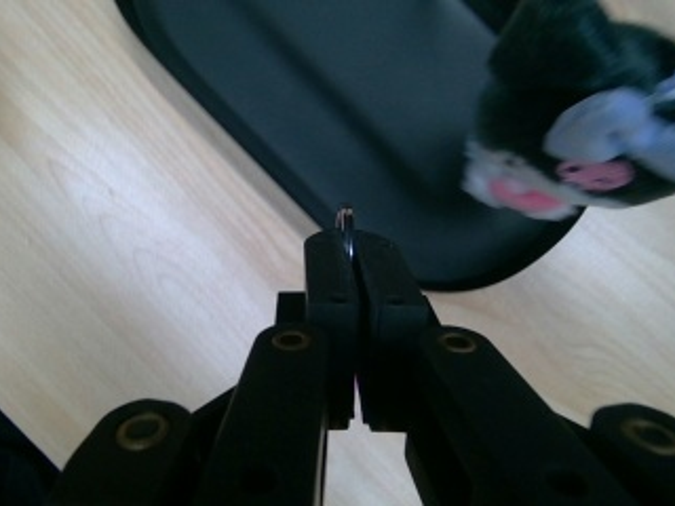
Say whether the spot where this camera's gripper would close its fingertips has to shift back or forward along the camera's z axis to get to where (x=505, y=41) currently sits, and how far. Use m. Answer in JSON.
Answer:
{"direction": "forward", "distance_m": 0.031}

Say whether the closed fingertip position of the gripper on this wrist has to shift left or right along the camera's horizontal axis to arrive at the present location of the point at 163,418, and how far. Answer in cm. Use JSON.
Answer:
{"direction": "left", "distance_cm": 2.4}

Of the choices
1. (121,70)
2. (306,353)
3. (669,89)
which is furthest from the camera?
(121,70)

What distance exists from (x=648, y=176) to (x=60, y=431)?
1.083ft

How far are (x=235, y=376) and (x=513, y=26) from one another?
229 mm

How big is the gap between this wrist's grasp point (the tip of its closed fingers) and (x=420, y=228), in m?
0.162

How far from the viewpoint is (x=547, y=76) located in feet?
0.457

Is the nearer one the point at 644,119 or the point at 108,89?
the point at 644,119

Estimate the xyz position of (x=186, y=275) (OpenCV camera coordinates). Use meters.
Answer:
(-0.091, 0.013, 0.271)

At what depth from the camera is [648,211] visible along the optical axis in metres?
0.266

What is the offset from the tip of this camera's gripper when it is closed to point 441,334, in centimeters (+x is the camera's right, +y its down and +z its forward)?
(1.5, 0.7, -3.6)

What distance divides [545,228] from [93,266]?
0.874 feet

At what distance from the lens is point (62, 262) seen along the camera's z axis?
27.1cm

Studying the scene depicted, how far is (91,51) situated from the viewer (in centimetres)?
26.2

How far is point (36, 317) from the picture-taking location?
10.78 inches

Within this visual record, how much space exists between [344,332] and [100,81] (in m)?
0.259

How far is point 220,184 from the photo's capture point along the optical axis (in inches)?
10.50

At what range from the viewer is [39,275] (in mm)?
272

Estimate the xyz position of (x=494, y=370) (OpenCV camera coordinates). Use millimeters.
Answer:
(22, 17, 67)

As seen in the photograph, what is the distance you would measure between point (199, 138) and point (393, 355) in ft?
0.732

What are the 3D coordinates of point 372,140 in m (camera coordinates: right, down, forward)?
(0.019, -0.064, 0.263)

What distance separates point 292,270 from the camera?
270 mm

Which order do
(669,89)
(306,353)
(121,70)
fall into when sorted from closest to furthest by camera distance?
(306,353) → (669,89) → (121,70)

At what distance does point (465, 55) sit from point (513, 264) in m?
0.120

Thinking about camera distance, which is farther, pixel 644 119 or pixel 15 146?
pixel 15 146

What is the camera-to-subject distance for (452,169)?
26.4cm

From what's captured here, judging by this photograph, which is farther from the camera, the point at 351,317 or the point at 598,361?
the point at 598,361
